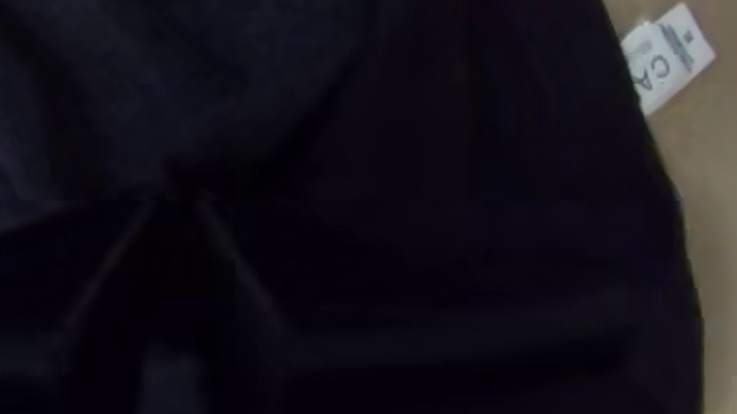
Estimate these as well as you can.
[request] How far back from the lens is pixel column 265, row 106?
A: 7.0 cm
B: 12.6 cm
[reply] B
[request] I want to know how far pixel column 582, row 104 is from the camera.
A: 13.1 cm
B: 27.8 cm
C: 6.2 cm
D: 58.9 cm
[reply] A
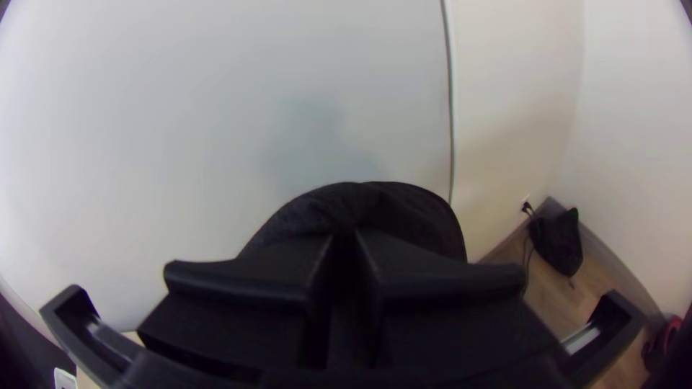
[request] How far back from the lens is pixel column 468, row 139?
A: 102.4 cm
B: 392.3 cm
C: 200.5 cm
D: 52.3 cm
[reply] D
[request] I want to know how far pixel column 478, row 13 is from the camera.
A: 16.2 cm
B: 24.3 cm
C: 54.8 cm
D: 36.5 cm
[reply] D
